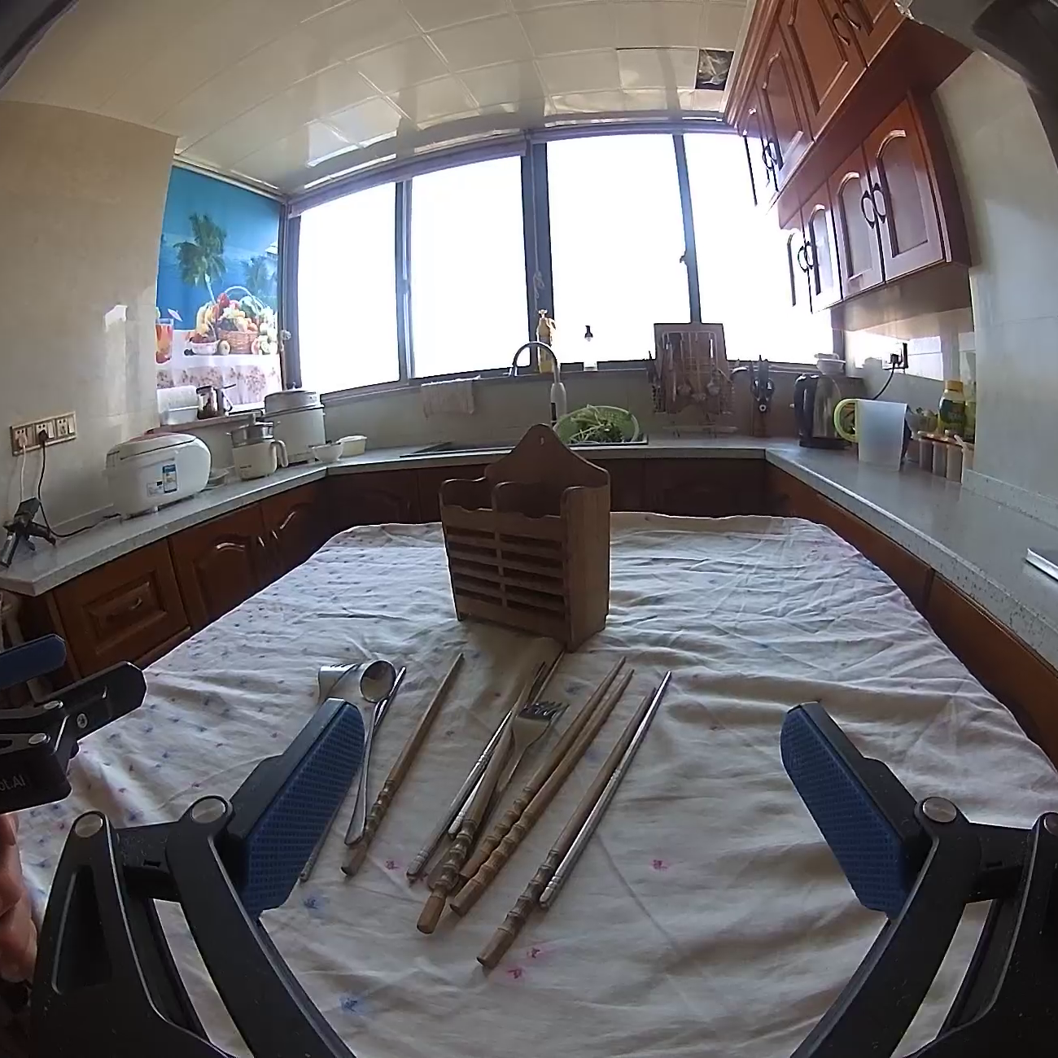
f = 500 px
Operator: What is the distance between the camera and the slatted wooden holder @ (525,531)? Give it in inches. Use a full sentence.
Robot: The slatted wooden holder @ (525,531) lies at roughly 16.4 inches from the camera.
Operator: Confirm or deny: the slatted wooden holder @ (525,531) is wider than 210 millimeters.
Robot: No.
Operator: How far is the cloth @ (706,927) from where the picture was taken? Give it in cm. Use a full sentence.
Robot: Measured from the camera, the cloth @ (706,927) is 16.9 centimeters away.
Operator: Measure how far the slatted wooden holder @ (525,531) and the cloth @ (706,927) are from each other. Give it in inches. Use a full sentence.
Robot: The segment joining the slatted wooden holder @ (525,531) and the cloth @ (706,927) has a length of 12.7 inches.
